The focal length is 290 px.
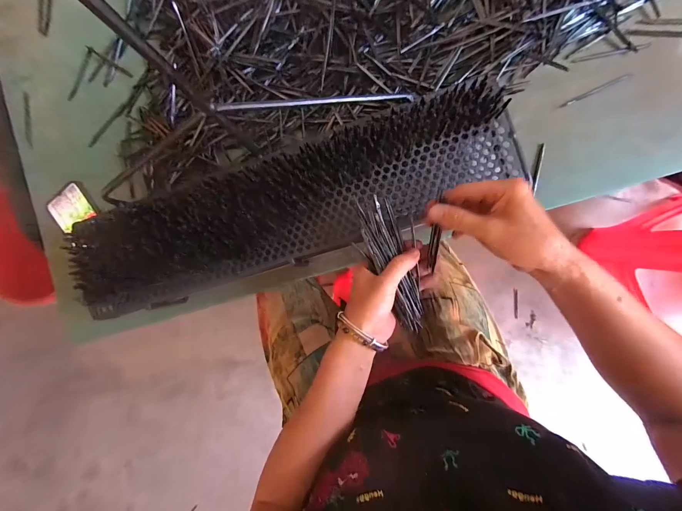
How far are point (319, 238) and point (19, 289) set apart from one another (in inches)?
54.49

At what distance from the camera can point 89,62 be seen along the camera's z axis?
0.51 meters

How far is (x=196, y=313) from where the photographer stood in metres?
1.14

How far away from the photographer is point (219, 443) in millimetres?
1233

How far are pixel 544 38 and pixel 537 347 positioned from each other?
0.93 meters

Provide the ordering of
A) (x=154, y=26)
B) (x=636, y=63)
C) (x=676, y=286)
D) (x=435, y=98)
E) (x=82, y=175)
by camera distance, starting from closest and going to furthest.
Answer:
(x=435, y=98)
(x=636, y=63)
(x=154, y=26)
(x=82, y=175)
(x=676, y=286)

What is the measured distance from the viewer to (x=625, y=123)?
0.41m

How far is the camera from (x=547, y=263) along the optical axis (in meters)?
0.26

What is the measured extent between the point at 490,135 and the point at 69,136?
2.352 feet

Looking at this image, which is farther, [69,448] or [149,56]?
[69,448]

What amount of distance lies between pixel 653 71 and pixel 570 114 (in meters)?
0.12

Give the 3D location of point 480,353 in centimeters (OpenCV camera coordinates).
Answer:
(21.2, 14.9, 44.4)

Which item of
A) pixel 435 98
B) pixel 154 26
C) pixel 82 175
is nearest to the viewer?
pixel 435 98

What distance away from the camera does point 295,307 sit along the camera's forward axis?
54.9 cm

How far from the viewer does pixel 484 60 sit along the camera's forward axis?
0.41 m

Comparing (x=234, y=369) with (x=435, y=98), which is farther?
(x=234, y=369)

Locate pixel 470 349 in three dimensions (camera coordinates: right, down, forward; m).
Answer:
(0.195, 0.142, 0.440)

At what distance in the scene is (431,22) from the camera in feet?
1.42

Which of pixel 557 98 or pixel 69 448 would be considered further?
pixel 69 448

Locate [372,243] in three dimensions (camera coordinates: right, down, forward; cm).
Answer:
(3.5, -1.4, 32.6)

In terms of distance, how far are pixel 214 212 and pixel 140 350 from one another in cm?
116.2

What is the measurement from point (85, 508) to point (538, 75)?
7.279 feet

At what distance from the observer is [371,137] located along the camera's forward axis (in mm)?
365
